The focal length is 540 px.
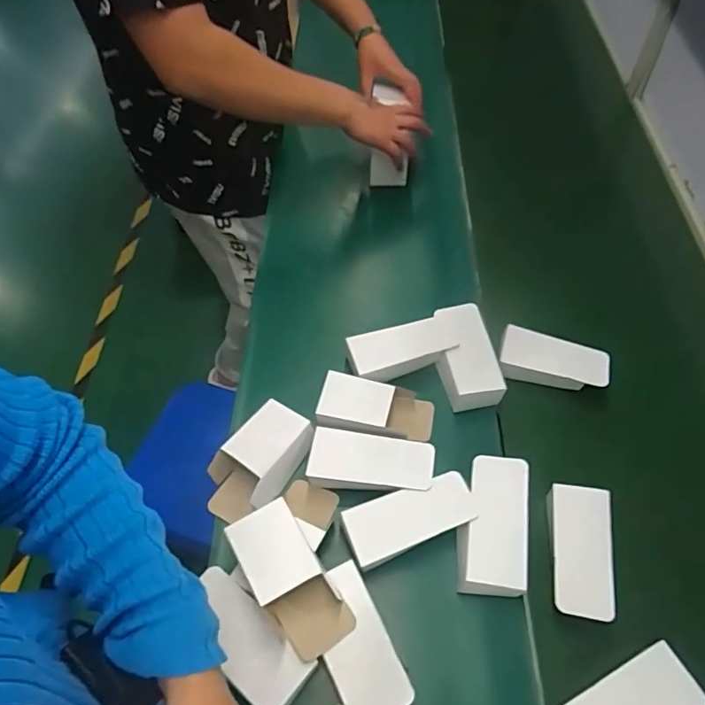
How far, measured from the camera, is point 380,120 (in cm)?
86.1

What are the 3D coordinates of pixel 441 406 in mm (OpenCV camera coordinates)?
(121, 73, 707)

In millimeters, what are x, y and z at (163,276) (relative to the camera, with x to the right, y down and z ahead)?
(-698, -276, 2086)

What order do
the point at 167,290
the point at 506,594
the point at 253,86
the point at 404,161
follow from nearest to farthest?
the point at 506,594 → the point at 253,86 → the point at 404,161 → the point at 167,290

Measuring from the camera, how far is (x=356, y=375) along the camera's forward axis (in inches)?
27.26

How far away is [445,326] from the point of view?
0.726 metres

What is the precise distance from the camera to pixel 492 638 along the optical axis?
534mm

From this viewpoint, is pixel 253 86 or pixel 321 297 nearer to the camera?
pixel 253 86

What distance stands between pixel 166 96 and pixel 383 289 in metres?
0.435

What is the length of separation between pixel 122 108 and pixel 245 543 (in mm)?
742

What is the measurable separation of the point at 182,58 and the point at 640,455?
79.2cm

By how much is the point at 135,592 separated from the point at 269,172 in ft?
2.605

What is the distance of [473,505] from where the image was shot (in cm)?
57.5

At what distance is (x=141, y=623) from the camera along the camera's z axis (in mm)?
345

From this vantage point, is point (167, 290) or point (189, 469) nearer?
point (189, 469)

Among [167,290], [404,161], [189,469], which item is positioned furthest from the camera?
[167,290]

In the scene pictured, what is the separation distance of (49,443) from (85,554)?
0.077 m

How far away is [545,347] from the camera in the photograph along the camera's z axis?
2.351ft

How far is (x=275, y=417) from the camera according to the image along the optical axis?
25.45 inches

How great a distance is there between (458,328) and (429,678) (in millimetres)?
418

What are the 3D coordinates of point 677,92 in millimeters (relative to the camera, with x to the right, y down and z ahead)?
(691, -550, 1126)

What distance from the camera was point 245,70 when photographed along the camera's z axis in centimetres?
72.1

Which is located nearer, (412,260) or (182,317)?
(412,260)
